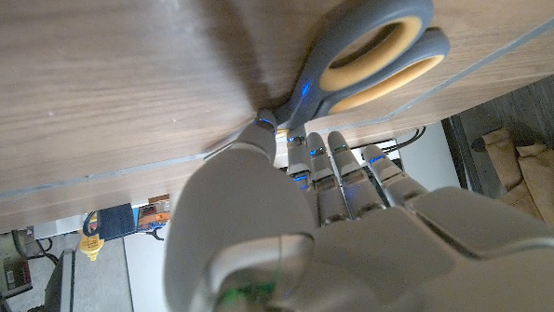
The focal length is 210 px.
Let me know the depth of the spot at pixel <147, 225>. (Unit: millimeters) 1801 mm
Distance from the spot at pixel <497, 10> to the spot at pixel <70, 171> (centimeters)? 30.4 cm
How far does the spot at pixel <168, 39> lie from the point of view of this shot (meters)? 0.076 m
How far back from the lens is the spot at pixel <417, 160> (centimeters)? 151.7 cm
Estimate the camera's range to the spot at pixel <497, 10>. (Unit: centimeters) 10.7 cm
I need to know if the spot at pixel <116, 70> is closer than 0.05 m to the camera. no
